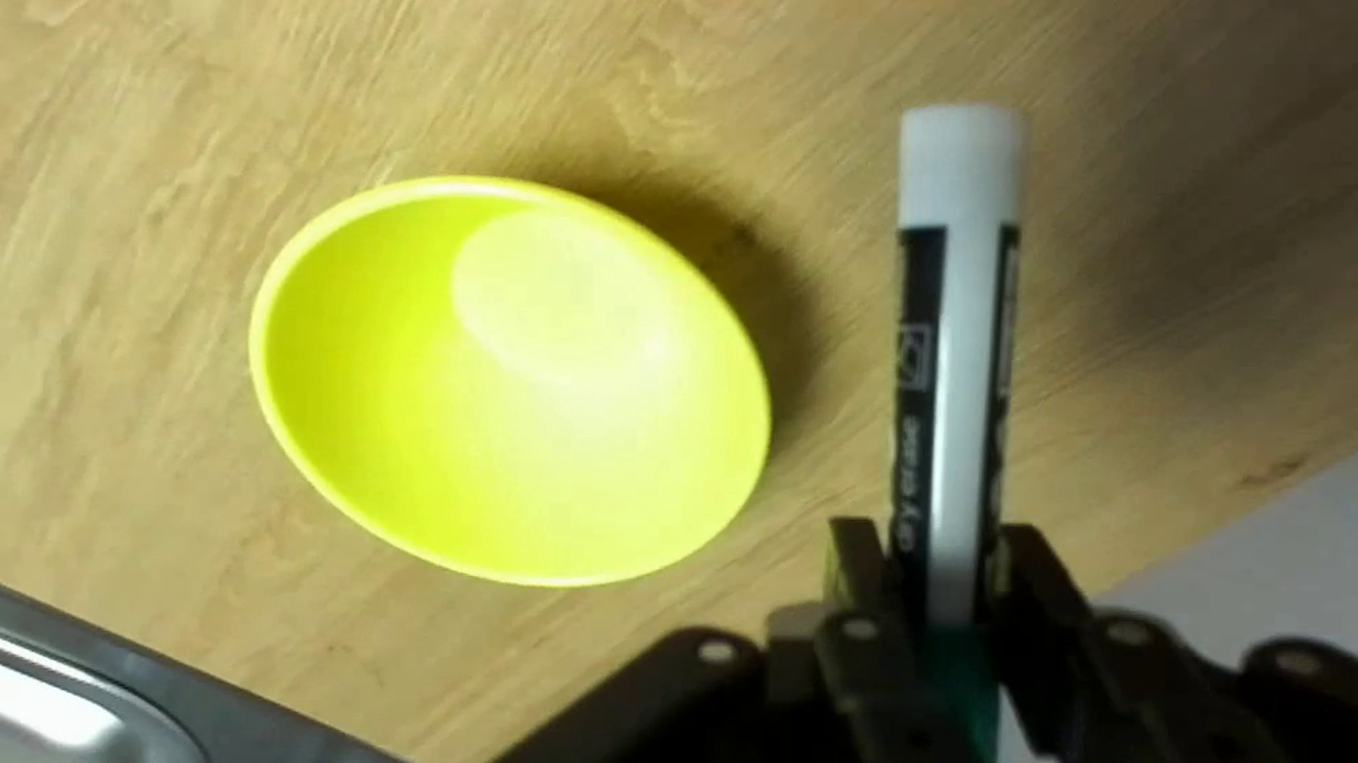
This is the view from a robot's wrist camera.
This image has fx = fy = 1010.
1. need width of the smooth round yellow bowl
16.6 cm
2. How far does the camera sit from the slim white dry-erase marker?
14.0 cm
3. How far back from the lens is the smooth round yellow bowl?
37.4 cm
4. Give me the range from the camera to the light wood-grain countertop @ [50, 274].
39.4 cm
